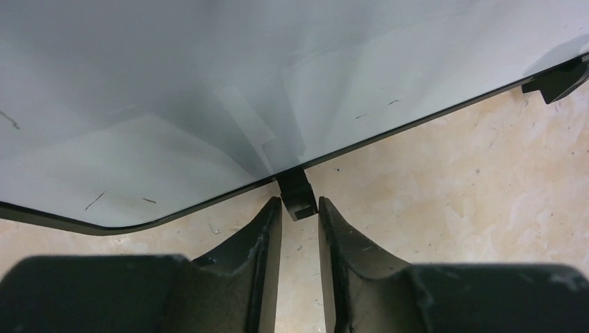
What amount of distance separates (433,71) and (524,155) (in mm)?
137

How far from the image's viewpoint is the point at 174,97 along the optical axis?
6.2cm

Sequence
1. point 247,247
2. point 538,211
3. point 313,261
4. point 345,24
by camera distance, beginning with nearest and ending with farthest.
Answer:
point 345,24 → point 247,247 → point 313,261 → point 538,211

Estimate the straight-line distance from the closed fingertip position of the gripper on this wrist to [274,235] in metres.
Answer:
0.034

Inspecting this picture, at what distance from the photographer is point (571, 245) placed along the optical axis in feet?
0.692

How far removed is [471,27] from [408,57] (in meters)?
0.018

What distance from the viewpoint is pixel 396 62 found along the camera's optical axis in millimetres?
82

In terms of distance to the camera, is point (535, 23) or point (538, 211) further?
point (538, 211)

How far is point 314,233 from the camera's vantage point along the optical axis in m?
0.167

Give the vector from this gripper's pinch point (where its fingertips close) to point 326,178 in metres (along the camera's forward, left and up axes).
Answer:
(0.013, -0.015, 0.013)

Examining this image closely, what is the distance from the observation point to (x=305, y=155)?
0.121m

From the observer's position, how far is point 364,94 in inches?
3.67

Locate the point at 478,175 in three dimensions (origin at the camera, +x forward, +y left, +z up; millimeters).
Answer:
(184, -111, -5)

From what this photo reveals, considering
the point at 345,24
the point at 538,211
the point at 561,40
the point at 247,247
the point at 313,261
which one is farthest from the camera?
the point at 538,211

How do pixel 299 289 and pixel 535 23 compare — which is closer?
pixel 535 23

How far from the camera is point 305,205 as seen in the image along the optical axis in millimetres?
131

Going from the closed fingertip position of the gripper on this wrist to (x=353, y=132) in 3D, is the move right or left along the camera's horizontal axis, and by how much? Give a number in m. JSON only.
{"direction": "right", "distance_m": 0.021}

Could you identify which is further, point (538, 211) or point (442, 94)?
point (538, 211)

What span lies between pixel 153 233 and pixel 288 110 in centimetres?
10.7

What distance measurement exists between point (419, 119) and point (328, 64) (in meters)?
0.080

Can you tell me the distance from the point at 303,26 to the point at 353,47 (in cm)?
1.7

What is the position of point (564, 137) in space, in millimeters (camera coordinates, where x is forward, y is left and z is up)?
(193, -172, 19)

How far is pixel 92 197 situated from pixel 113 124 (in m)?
0.037

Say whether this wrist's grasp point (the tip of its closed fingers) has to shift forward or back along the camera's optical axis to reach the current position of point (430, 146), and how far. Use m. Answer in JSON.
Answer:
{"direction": "forward", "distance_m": 0.023}

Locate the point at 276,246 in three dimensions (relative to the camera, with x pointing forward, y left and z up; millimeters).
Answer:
(129, 10, -35)

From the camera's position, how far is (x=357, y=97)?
9.3 centimetres

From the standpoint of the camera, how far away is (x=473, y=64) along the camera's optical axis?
10.4 cm
